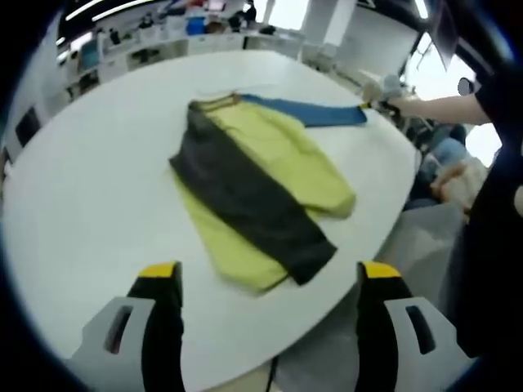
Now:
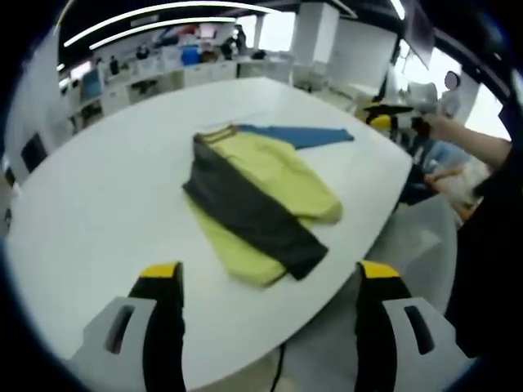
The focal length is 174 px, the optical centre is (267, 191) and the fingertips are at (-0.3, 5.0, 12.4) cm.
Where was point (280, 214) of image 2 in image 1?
[285, 202]
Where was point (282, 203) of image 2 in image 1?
[287, 189]
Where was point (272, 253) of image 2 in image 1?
[272, 252]
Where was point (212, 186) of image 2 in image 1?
[205, 162]
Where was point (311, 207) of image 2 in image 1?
[321, 196]
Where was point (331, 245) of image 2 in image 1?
[340, 243]
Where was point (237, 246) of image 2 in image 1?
[231, 240]
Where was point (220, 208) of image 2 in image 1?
[213, 189]
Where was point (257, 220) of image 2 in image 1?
[256, 209]
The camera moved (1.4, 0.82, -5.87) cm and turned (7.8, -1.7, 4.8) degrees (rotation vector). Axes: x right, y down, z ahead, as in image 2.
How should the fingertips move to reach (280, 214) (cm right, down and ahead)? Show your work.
Match in image 1: (285, 202)
Lens distortion: small
Without the rotation = (285, 202) rotated by (-7.8, 1.7, -4.8) degrees = (292, 224)
Parallax in x = 292 - 280 = 12 px
Pixels from centre = 292 - 267 = 25 px
Depth = (focal length * move right - pixels from centre * move ahead) / parallax = (174 * 1.4 - 25 * (-5.87)) / 12 = (243.6 - (-146.75)) / 12 = 390.35 / 12 = 32.5 cm
Right of the camera = (x - centre x) * depth / focal length = (280 - 267) * 32.5 / 174 = 2.4 cm
Down from the camera = (y - centre y) * depth / focal length = (214 - 191) * 32.5 / 174 = 4.3 cm
From the fingertips = (right, down, depth) - fingertips = (2.4, 4.3, 32.5) - (-0.3, 5.0, 12.4) = (2.7, -0.7, 20.1) cm
Would the fingertips close on that exact spot? no
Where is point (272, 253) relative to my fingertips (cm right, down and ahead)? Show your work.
Match in image 1: (272, 252)
Lens distortion: small
Without the rotation = (272, 252) rotated by (-7.8, 1.7, -4.8) degrees = (284, 279)
Parallax in y = 279 - 253 = 26 px
Pixels from centre = 279 - 191 = 88 px
Depth = (focal length * move down - pixels from centre * move ahead) / parallax = (174 * 0.82 - 88 * (-5.87)) / 26 = (142.68 - (-516.56)) / 26 = 659.24 / 26 = 25.4 cm
Right of the camera ~ 0.7 cm
Down from the camera ~ 9.5 cm
From the fingertips = (right, down, depth) - fingertips = (0.7, 9.5, 25.4) - (-0.3, 5.0, 12.4) = (1.0, 4.5, 13.0) cm
Would the fingertips close on that exact spot? no
